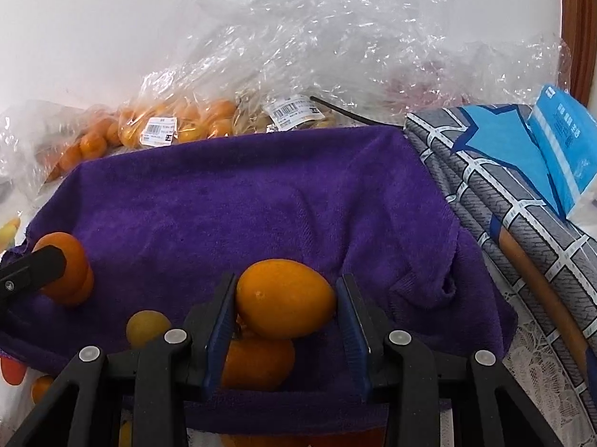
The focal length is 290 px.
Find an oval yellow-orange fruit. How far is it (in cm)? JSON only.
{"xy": [283, 298], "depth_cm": 10.3}
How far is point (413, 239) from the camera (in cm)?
16.5
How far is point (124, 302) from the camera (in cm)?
16.8
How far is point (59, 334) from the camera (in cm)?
14.8
